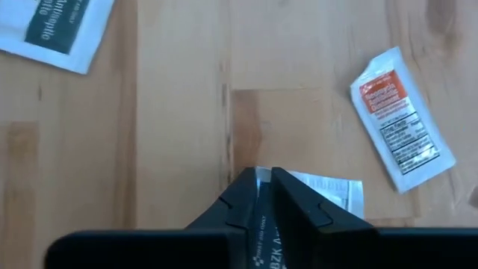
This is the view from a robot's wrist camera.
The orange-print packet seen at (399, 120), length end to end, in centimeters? 6.4
